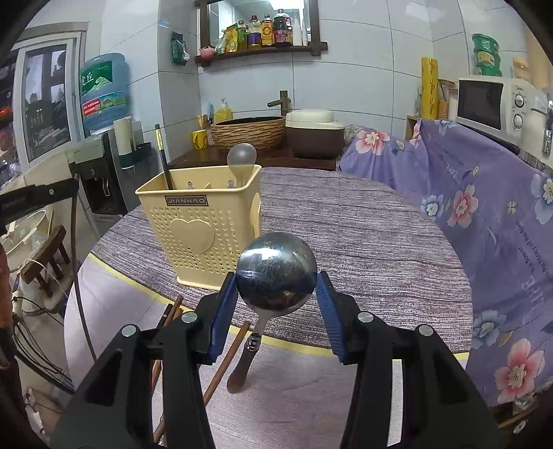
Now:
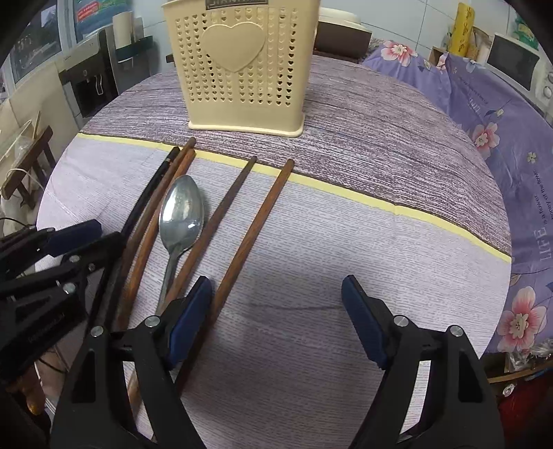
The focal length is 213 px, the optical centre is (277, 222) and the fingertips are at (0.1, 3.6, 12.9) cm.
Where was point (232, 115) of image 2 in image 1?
[206, 279]
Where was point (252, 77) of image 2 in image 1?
[213, 257]
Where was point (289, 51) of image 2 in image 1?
[234, 241]
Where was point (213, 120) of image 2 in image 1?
[194, 280]
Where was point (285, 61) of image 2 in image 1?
[233, 248]
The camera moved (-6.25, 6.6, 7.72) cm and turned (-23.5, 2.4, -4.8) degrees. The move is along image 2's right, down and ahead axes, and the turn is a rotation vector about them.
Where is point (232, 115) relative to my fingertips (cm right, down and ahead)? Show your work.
In image 1: (206, 279)
Lens distortion: too large to triangulate
Depth ≈ 19.8 cm
Right of the camera ≈ -4.6 cm
Down from the camera ≈ -11.2 cm
From the fingertips = (right, down, depth) - fingertips = (-4.6, -11.2, 19.8) - (0.1, 3.6, 12.9) = (-4.7, -14.8, 6.9) cm
Is that point where the fingertips would close? no
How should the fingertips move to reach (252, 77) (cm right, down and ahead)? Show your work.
In image 1: (213, 257)
Lens distortion: too large to triangulate
Depth ≈ 15.8 cm
Right of the camera ≈ -2.2 cm
Down from the camera ≈ -13.1 cm
From the fingertips = (right, down, depth) - fingertips = (-2.2, -13.1, 15.8) - (0.1, 3.6, 12.9) = (-2.3, -16.7, 2.9) cm
Is that point where the fingertips would close? no
